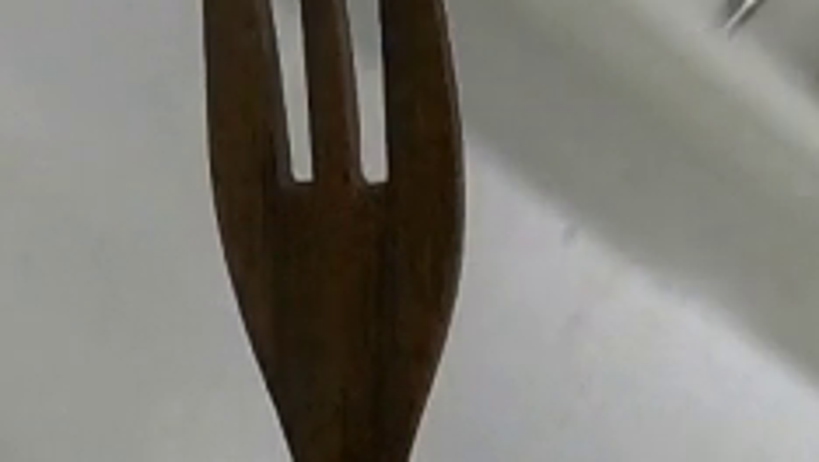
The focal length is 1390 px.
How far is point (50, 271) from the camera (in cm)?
29.8
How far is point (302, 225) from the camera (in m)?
0.129
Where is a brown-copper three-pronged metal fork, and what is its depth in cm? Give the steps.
Pixel: (330, 250)
Endpoints: (228, 272), (458, 250)
Apparent span = √((458 − 228)² + (272 − 250)²) = 231 px
Physical span ≈ 2.2 cm
Depth = focal length × physical span ÷ apparent span = 1390 × 2.2 ÷ 231 = 13.2 cm
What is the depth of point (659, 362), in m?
0.309
